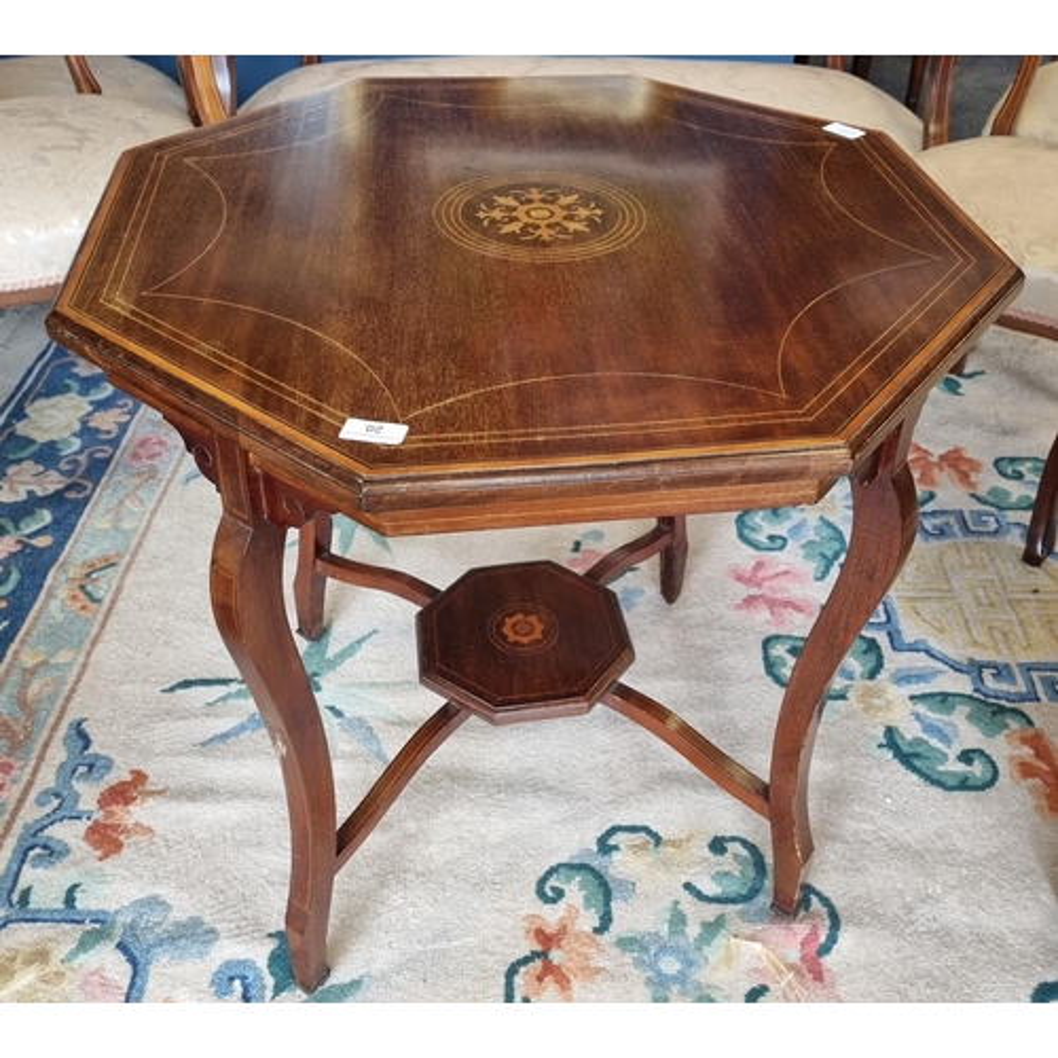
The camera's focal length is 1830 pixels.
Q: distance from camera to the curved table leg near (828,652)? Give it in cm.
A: 162.4
